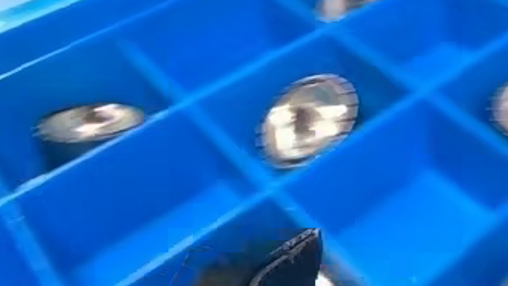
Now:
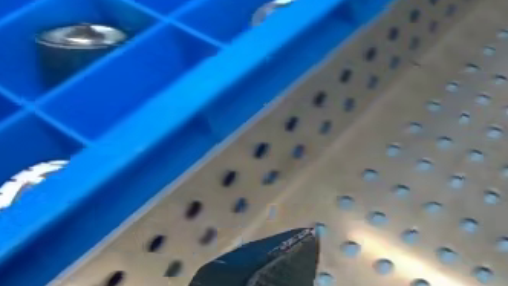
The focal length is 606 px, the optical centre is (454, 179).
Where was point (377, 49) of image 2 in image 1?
out of view
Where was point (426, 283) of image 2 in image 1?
out of view
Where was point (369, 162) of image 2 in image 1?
out of view
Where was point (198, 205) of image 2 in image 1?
out of view
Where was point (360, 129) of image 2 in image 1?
out of view
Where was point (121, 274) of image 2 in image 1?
out of view
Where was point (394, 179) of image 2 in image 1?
out of view
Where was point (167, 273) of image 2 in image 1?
out of view
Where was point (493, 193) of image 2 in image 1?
out of view
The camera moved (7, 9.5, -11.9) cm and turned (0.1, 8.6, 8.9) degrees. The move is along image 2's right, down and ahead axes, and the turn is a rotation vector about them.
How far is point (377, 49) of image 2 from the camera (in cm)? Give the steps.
Match in image 1: out of view, so can't triangulate
Depth: about 27.0 cm
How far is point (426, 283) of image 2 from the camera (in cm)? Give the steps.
Match in image 1: out of view, so can't triangulate
Depth: about 23.0 cm
